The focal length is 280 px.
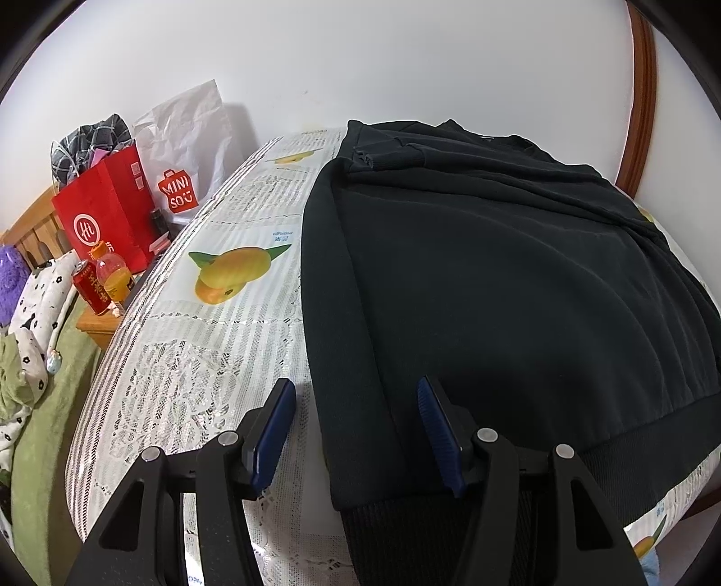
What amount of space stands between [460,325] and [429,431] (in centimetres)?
6.3

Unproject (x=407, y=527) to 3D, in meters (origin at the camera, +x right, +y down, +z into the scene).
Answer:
(0.018, 0.076, 0.076)

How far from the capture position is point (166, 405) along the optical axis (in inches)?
4.40

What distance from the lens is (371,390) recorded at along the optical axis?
0.11 metres

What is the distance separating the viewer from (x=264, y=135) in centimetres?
48.3

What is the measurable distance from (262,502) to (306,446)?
31mm

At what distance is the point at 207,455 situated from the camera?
0.205 feet

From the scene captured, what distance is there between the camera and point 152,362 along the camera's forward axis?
0.13m

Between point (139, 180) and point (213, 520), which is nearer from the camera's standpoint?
point (213, 520)

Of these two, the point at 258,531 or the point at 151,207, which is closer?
the point at 258,531

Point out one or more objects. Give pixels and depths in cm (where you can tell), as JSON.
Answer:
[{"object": "plaid cloth", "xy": [93, 140]}, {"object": "desk", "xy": [216, 325], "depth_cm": 14.5}, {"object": "white shopping bag", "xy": [185, 149], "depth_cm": 37.5}, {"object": "can", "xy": [90, 288]}, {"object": "bottle", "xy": [112, 275]}, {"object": "red paper bag", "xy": [105, 212]}]

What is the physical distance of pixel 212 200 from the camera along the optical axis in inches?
10.62

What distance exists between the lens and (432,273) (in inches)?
6.31

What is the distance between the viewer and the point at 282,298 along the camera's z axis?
157mm

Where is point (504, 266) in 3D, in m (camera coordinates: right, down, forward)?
(0.097, -0.030, 0.160)

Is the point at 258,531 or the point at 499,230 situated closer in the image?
the point at 258,531

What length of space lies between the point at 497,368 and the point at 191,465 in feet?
0.43

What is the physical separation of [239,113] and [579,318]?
0.66m
